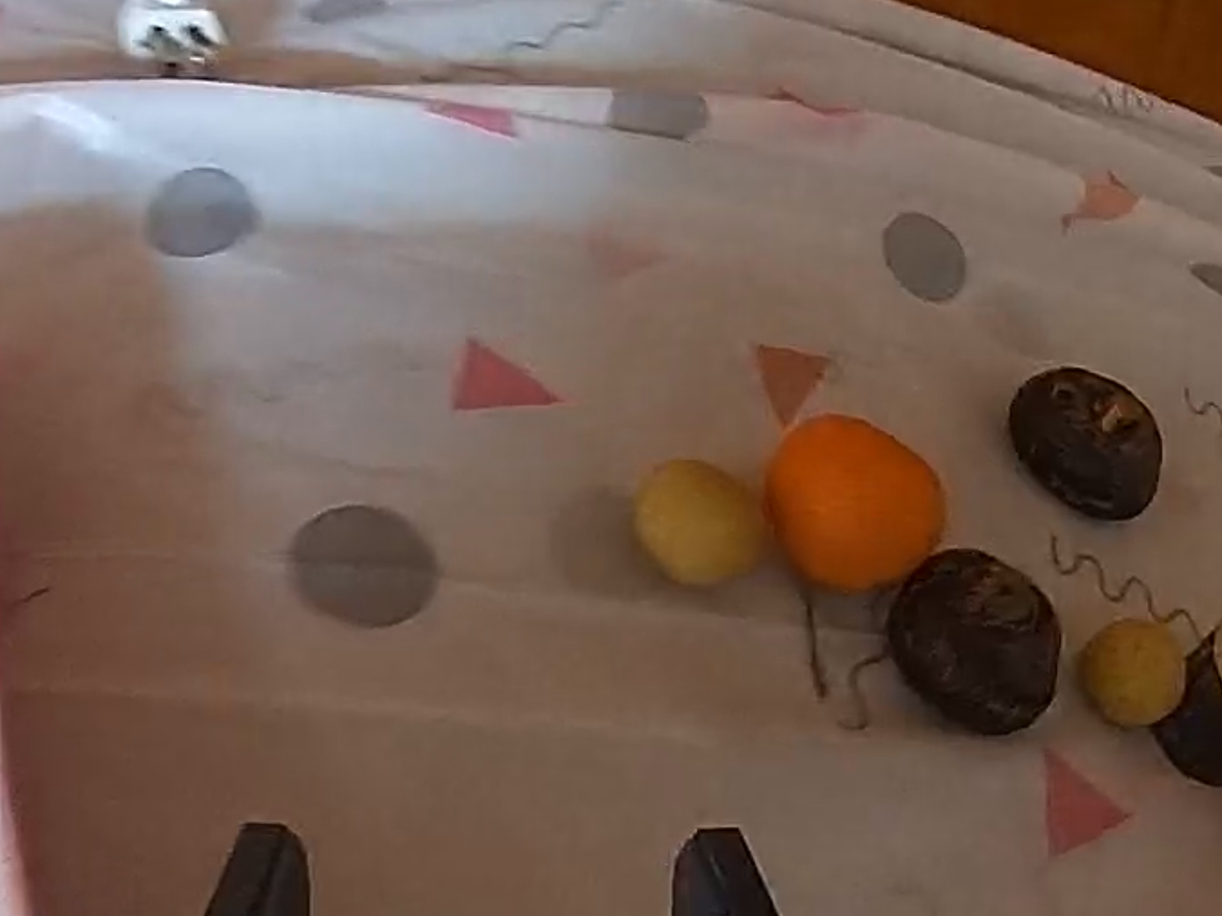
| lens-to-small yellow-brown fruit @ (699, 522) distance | 8.9 inches |
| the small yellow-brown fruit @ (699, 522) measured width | 1.1 inches |
